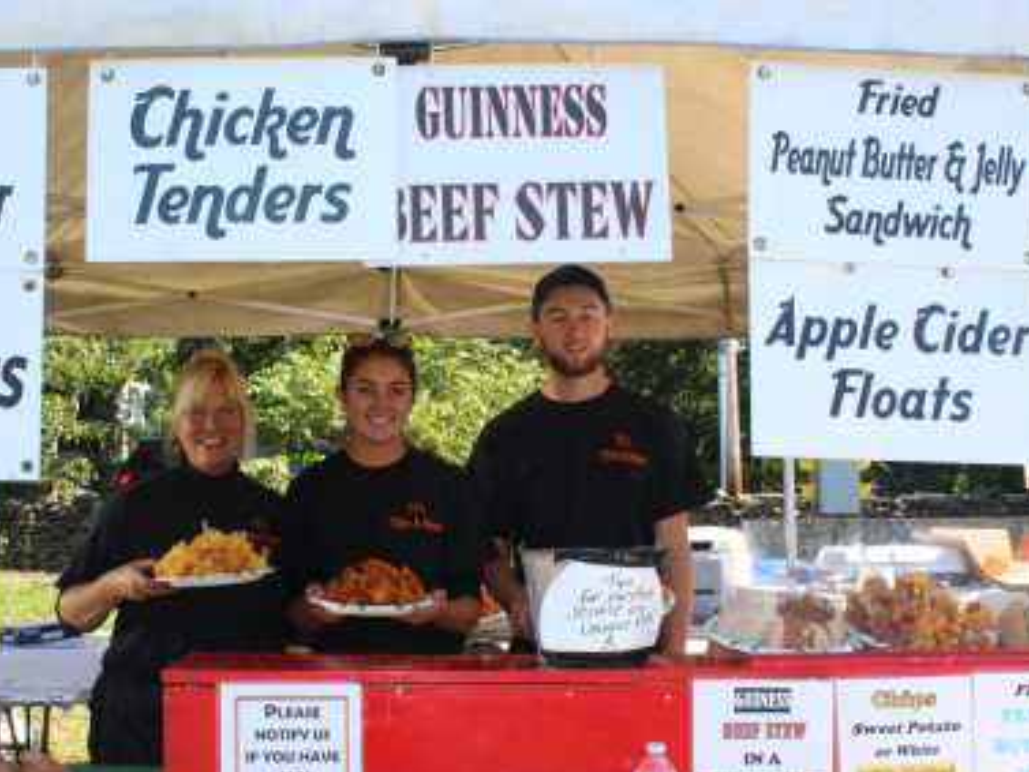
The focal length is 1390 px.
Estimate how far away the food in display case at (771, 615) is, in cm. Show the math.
Edges: (712, 624), (847, 624)
True size ≈ 26.5 cm
Size in pixels = 847 - 712 = 135 px
Distance = focal length · true size / size in pixels = 1390 · 26.5 / 135 = 272.9 cm
